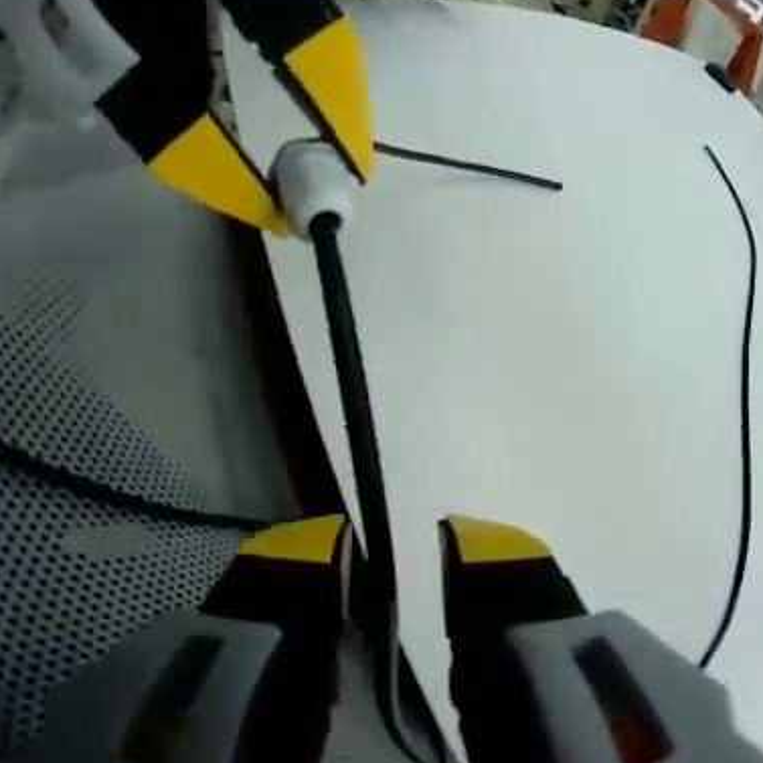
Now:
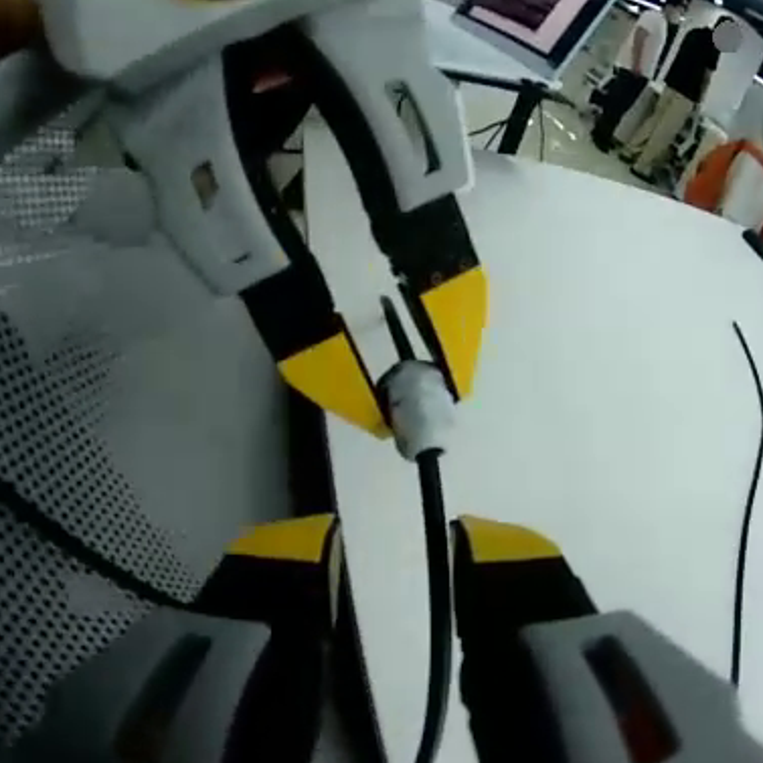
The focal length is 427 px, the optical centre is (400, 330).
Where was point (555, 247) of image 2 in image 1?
[497, 77]
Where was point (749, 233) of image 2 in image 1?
[712, 67]
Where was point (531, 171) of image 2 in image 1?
[464, 9]
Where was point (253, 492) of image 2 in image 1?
[201, 376]
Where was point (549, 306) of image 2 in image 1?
[497, 132]
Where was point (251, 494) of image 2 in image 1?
[200, 378]
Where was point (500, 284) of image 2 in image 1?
[440, 116]
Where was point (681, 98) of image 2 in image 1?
out of view
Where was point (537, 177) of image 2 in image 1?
[471, 14]
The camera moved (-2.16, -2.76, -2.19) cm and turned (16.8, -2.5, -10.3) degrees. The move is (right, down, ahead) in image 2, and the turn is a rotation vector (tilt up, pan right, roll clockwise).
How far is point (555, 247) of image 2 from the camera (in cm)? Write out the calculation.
In image 1: (497, 77)
Lens distortion: too large to triangulate
Depth: about 47.4 cm
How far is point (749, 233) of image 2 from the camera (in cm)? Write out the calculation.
In image 1: (712, 67)
Lens distortion: too large to triangulate
Depth: about 80.3 cm
